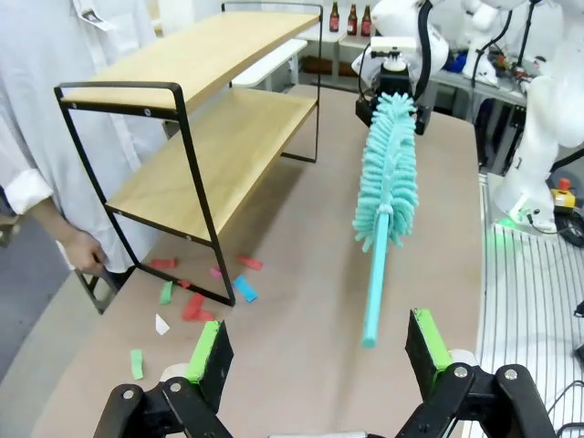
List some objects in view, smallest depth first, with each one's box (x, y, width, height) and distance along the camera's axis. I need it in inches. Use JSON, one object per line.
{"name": "green paper scrap", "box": [130, 349, 13, 31], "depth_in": 17.5}
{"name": "white paper scrap", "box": [155, 314, 15, 22], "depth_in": 18.9}
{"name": "red paper scrap", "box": [195, 310, 19, 12], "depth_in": 19.7}
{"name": "red paper scrap", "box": [182, 294, 22, 26], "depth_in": 19.8}
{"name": "green paper scrap", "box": [160, 281, 12, 24], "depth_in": 20.6}
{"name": "wooden two-tier shelf", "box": [55, 3, 267, 303], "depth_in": 21.2}
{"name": "blue paper scrap", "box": [234, 275, 23, 28], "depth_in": 21.2}
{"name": "red paper scrap", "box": [237, 256, 26, 15], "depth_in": 22.4}
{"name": "red paper scrap", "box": [150, 258, 28, 11], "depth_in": 22.4}
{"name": "brown glass bottle", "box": [347, 4, 11, 32], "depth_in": 69.5}
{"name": "brown glass bottle", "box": [360, 5, 11, 31], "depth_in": 70.6}
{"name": "brown glass bottle", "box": [329, 2, 10, 30], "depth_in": 71.1}

